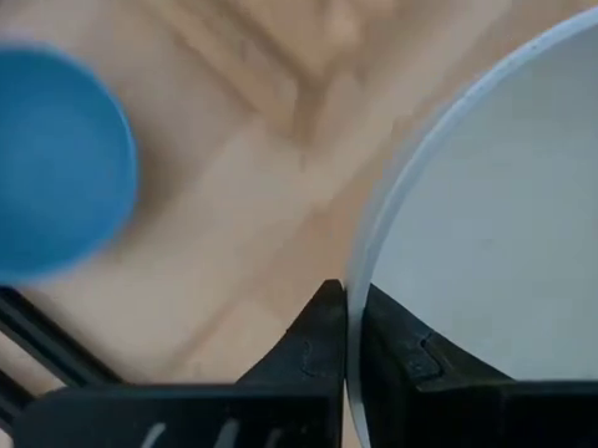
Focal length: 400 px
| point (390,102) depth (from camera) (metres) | 0.338 |
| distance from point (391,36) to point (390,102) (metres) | 0.056 |
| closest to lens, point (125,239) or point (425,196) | point (425,196) |
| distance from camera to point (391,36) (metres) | 0.337 |
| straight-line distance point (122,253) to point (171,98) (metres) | 0.130 |
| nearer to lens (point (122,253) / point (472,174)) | point (472,174) |
